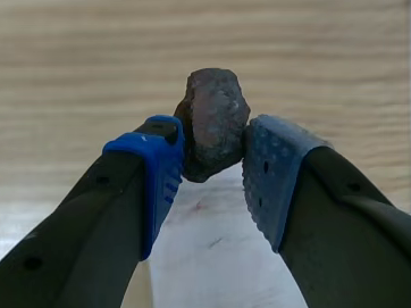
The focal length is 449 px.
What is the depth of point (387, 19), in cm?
14.7
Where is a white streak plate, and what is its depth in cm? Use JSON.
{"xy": [234, 304], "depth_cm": 16.6}
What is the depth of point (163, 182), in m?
0.131
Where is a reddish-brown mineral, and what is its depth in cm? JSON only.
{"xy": [212, 124], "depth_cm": 14.3}
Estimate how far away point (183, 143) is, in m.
0.147
